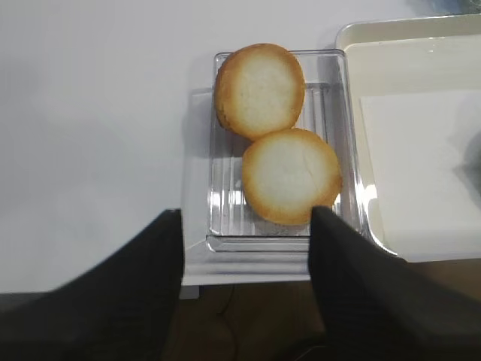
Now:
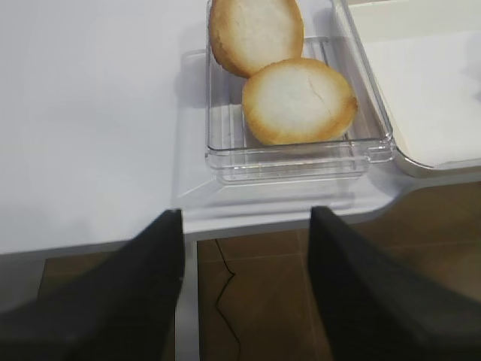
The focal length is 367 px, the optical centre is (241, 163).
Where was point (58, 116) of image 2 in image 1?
[77, 156]
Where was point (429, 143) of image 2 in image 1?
[403, 215]
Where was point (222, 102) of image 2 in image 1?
[224, 153]
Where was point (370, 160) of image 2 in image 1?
hidden
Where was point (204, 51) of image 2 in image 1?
[210, 91]
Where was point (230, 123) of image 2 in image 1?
[230, 177]
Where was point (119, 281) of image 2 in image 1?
on the gripper
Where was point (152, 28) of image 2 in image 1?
[160, 57]
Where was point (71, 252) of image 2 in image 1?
hidden
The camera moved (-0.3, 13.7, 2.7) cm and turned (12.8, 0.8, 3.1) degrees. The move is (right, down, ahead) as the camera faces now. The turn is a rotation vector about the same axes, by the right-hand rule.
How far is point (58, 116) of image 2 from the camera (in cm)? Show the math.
Match in image 1: (77, 156)
Lens distortion: small
With the camera's turn undone = (77, 156) rotated by (-12.8, -0.8, -3.1) degrees = (69, 249)
Disparity in y = 249 - 116 = 133 px
Pixels from centre = 249 - 163 = 86 px
Depth = (focal length × move down - pixels from centre × move ahead) / disparity = (367 × 13.7 - 86 × 2.7) / 133 = (5027.9 - 232.2) / 133 = 4795.7 / 133 = 36.1 cm
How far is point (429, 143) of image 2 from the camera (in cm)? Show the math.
Match in image 1: (403, 215)
Lens distortion: small
With the camera's turn undone = (403, 215) rotated by (-12.8, -0.8, -3.1) degrees = (411, 293)
Disparity in y = 293 - 143 = 150 px
Pixels from centre = 293 - 163 = 130 px
Depth = (focal length × move down - pixels from centre × move ahead) / disparity = (367 × 13.7 - 130 × 2.7) / 150 = (5027.9 - 351) / 150 = 4676.9 / 150 = 31.2 cm
